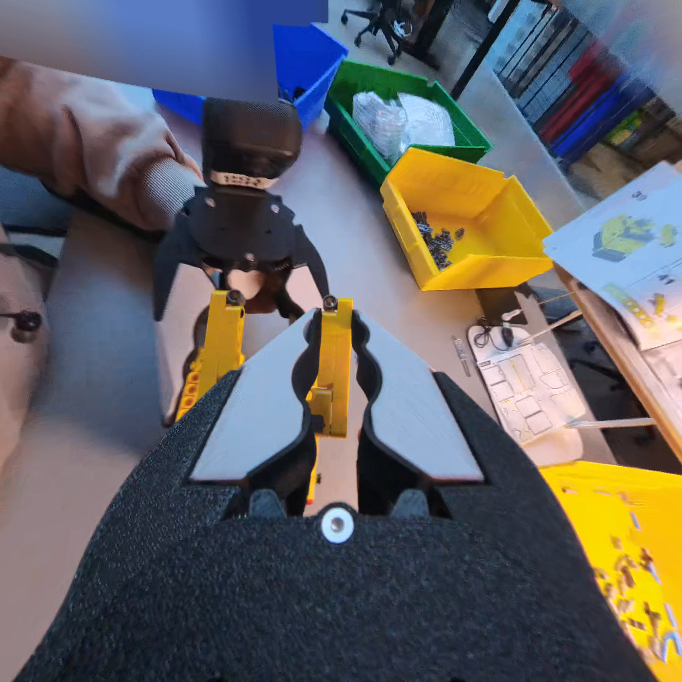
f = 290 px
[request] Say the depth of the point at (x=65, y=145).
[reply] 24cm, roughly.
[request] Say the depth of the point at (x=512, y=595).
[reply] 4cm, roughly.
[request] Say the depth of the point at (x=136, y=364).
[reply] 26cm, roughly.
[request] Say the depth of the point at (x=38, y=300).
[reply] 24cm, roughly.
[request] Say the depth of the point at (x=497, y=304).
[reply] 54cm, roughly.
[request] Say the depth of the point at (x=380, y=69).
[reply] 54cm, roughly.
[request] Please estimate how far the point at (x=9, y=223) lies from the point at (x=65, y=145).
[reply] About 18cm, straight-line.
